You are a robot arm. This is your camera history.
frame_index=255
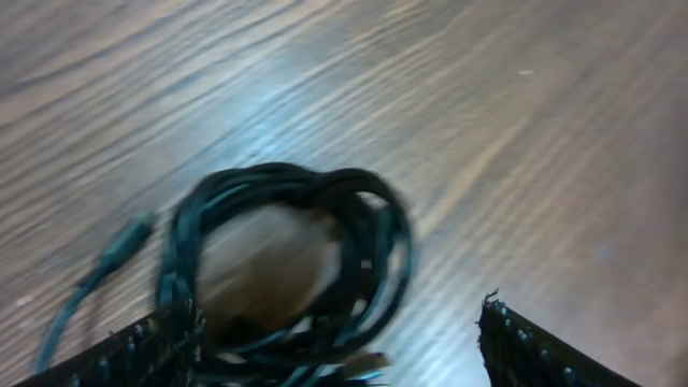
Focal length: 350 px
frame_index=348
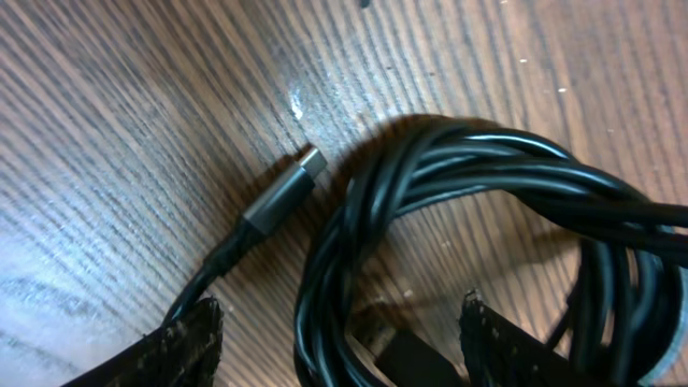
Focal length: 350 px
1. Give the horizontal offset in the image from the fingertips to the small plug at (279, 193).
Left: 0.018m.
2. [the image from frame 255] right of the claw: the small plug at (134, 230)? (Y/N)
N.
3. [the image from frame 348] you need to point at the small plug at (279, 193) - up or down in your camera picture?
Up.
